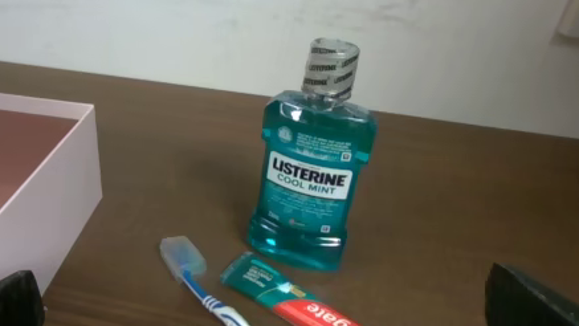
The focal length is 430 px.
the spot at pixel <571, 186> depth: 53 cm
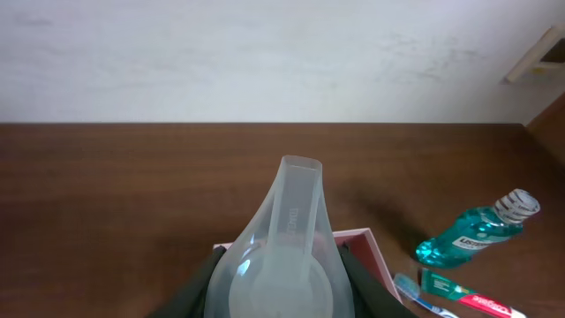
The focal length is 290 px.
the spot at pixel <17, 103> depth: 43 cm
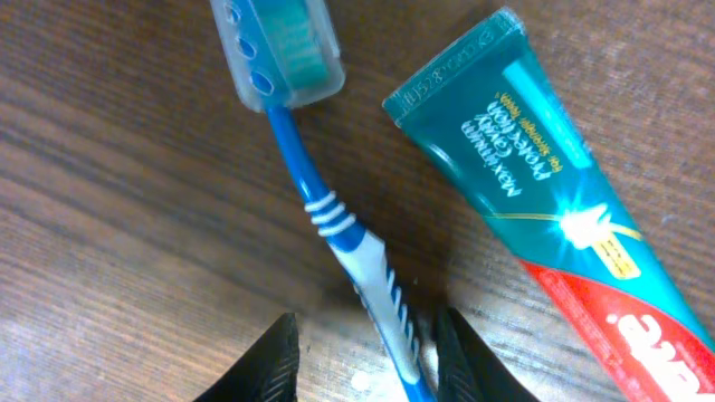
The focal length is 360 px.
the spot at pixel <436, 237> depth: 10 cm
